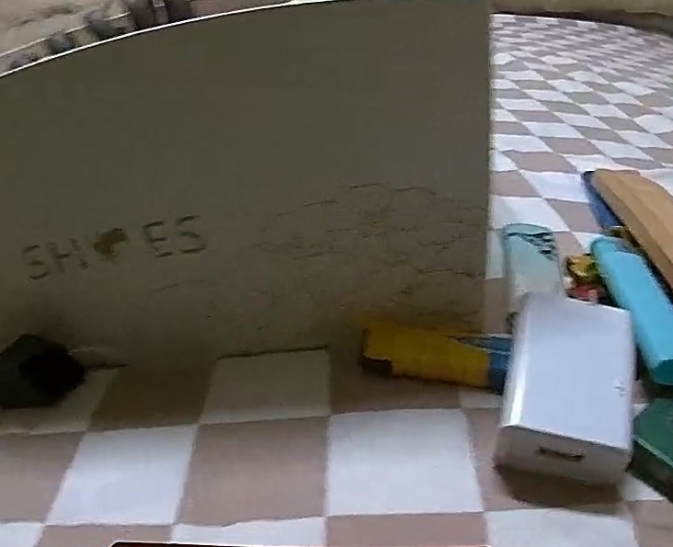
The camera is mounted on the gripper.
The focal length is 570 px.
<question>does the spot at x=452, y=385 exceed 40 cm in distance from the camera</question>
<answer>No.</answer>
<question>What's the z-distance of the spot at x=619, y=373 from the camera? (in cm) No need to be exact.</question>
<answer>13 cm.</answer>
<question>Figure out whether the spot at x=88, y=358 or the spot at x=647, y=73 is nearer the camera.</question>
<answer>The spot at x=88, y=358.</answer>
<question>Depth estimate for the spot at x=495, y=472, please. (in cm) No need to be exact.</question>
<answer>14 cm.</answer>
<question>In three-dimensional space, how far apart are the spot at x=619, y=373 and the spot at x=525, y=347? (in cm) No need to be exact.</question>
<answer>3 cm.</answer>
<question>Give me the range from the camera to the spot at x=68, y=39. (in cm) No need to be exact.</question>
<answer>16 cm.</answer>
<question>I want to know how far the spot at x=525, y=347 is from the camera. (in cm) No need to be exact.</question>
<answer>14 cm.</answer>
